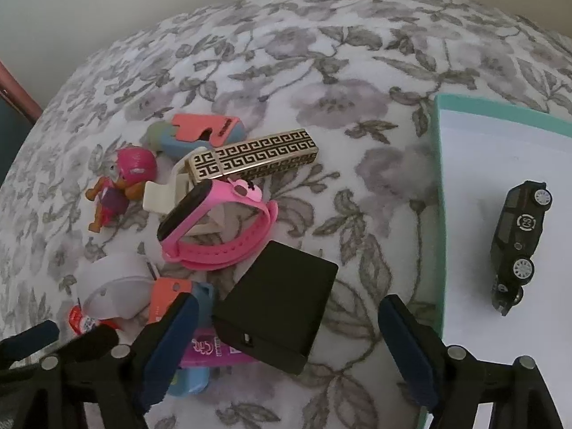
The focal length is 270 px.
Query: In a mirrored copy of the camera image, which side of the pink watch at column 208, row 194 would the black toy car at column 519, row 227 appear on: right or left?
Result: Left
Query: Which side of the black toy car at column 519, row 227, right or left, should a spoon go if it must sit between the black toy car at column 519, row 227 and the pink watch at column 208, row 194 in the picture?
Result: Left
